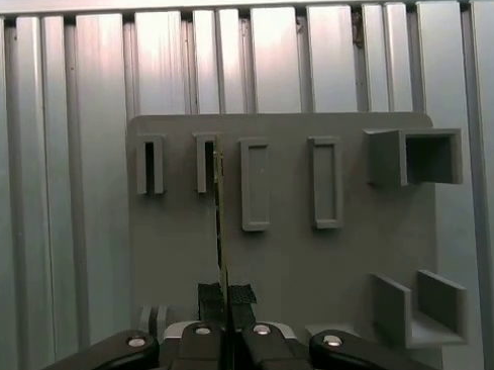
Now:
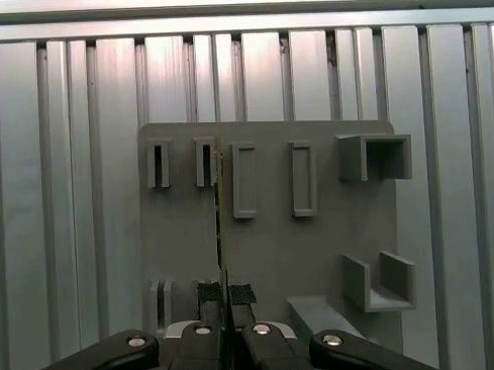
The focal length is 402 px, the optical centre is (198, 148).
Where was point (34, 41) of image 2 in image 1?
[1, 17]
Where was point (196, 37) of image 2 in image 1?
[196, 13]
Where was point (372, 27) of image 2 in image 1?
[405, 2]
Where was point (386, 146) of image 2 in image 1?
[427, 142]
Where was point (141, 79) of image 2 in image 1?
[131, 63]
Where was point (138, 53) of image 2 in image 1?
[127, 32]
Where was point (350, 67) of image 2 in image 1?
[379, 49]
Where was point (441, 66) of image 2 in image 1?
[488, 48]
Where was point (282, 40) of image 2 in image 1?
[298, 18]
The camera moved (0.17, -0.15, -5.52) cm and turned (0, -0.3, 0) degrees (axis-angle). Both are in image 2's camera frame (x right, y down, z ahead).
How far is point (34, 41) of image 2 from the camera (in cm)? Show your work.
In image 1: (1, 17)
Lens distortion: small
Corrected for the turn = (1, 17) rotated by (0, 0.3, 0) degrees = (4, 17)
Disparity in x = 4 - 34 = -30 px
Pixels from centre = 4 - 198 = -194 px
Depth = (focal length * move right - pixels from centre * move ahead) / disparity = (402 * 0.17 - (-194) * (-5.52)) / (-30) = (68.34 - 1070.88) / (-30) = -1002.54 / (-30) = 33.4 cm
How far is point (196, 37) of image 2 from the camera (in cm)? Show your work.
In image 1: (196, 13)
Lens distortion: small
Corrected for the turn = (196, 13) rotated by (0, 0.3, 0) degrees = (198, 13)
Disparity in y = 13 - 37 = -24 px
Pixels from centre = 13 - 148 = -135 px
Depth = (focal length * move down - pixels from centre * move ahead) / disparity = (402 * (-0.15) - (-135) * (-5.52)) / (-24) = (-60.3 - 745.2) / (-24) = -805.5 / (-24) = 33.6 cm
